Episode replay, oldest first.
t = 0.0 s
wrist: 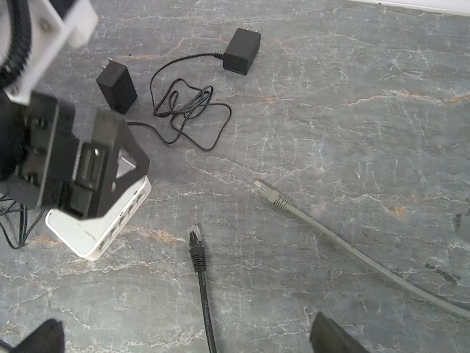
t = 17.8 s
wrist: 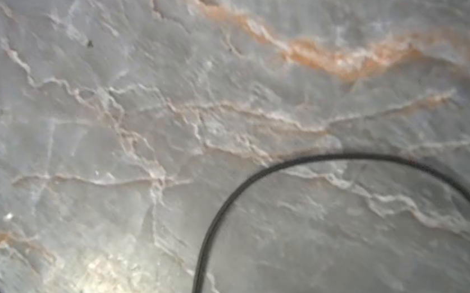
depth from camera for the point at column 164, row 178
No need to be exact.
approx. 10 cm

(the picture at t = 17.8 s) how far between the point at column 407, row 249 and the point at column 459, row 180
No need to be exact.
approx. 2 cm

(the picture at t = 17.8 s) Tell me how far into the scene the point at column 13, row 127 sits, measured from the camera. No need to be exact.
approx. 11 cm

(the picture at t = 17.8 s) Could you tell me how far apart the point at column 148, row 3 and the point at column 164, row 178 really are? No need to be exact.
approx. 5 cm

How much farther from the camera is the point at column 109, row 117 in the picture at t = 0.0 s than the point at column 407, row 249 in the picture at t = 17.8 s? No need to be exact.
6 cm

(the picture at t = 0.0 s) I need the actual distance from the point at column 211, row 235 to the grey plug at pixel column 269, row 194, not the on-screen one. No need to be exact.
approx. 7 cm

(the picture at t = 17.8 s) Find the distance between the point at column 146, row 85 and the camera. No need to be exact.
approx. 11 cm

